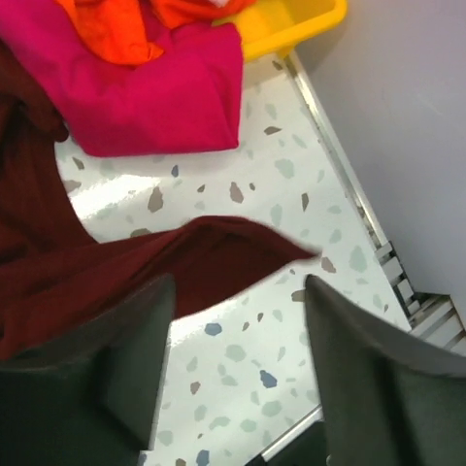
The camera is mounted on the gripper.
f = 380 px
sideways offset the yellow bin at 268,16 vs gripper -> 28 millimetres right, roughly.
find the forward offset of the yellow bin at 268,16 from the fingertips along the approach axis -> Looks like 327 millimetres.
